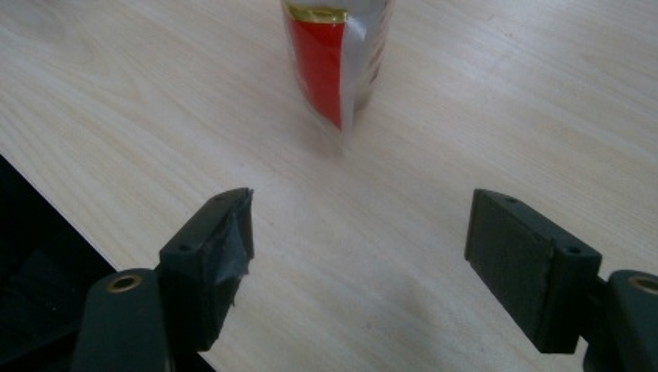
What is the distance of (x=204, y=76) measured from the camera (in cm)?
19.0

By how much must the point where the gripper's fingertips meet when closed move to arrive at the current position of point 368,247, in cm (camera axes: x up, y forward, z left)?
(-1.9, 2.6, -0.8)

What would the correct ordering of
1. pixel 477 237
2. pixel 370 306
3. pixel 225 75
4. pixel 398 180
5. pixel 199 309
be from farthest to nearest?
pixel 225 75, pixel 398 180, pixel 370 306, pixel 477 237, pixel 199 309

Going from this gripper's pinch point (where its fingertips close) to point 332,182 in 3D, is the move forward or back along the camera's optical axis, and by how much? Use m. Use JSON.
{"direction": "forward", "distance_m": 0.042}

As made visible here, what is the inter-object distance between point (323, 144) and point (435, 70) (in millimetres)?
83

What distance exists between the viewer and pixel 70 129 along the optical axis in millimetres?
171

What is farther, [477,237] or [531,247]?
[477,237]

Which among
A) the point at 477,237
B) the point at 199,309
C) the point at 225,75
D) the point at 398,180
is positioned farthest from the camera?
the point at 225,75

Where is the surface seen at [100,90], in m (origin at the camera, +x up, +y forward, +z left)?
(0.053, 0.185, 0.126)

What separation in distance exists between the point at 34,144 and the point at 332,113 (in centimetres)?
14.9

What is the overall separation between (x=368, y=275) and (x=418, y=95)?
0.338 ft

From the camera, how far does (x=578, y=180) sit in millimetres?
155

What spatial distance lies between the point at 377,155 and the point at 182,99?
109 mm

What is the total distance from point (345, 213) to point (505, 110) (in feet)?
0.343

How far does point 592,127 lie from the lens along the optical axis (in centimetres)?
17.2

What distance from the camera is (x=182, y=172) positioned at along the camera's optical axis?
157mm

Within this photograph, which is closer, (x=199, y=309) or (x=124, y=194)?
(x=199, y=309)

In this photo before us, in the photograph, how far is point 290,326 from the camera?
0.402 ft

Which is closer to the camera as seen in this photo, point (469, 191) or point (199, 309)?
point (199, 309)

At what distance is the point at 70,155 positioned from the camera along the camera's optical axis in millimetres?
162

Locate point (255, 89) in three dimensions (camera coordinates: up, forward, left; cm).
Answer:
(5.3, 18.5, 4.0)

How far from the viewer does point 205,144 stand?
0.165 metres

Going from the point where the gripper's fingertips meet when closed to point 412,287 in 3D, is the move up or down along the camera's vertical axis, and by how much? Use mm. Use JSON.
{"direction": "down", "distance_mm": 33}

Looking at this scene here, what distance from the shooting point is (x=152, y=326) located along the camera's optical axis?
0.053m

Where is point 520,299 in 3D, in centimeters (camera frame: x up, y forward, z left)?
(-2.6, 7.6, -4.4)

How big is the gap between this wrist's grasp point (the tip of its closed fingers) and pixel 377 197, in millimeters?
40

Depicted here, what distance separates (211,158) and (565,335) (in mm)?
146
